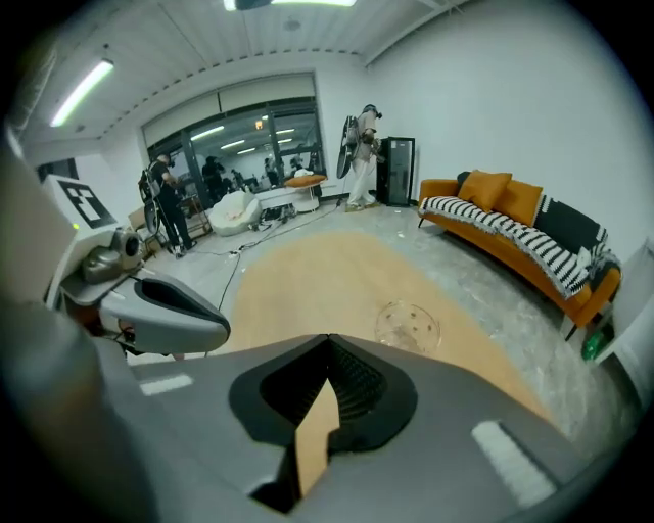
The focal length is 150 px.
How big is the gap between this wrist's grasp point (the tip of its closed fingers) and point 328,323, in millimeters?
182

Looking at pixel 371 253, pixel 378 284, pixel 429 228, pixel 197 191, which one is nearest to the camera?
pixel 378 284

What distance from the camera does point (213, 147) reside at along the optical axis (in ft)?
6.88

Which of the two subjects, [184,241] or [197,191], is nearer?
[184,241]

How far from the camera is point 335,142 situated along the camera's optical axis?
239.9 cm

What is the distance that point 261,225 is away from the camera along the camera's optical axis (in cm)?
203.0

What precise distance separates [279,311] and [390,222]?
5.722 feet

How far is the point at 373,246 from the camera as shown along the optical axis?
474 millimetres

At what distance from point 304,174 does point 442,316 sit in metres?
2.32

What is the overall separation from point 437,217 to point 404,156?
1.21 meters

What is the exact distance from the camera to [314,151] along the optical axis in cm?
263.6

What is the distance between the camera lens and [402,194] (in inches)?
82.57

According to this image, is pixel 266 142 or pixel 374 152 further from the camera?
pixel 266 142

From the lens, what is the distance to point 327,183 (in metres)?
2.82

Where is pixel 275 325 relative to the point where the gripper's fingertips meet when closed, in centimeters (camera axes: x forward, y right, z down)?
(17.6, -9.7, 8.2)

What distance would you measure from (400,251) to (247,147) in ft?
10.04

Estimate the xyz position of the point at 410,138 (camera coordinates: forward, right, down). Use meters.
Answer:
(1.591, 1.084, -1.563)

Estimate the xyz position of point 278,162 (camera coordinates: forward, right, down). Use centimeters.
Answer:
(258.6, -93.6, -178.4)

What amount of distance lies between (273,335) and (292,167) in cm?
314.4

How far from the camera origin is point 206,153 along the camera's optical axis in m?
2.12

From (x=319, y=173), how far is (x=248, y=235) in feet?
6.26

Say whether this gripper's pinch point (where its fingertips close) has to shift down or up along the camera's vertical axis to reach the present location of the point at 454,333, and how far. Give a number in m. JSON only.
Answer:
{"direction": "down", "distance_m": 0.077}

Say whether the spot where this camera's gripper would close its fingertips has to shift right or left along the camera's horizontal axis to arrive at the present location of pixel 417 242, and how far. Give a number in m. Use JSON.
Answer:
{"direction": "right", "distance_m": 0.825}

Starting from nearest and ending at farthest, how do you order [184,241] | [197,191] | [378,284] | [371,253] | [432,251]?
[378,284], [371,253], [432,251], [184,241], [197,191]

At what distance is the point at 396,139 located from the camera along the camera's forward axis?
1.67 m

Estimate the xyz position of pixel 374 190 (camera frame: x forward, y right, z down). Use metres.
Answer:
(2.948, 0.954, -1.365)

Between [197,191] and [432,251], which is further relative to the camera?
[197,191]
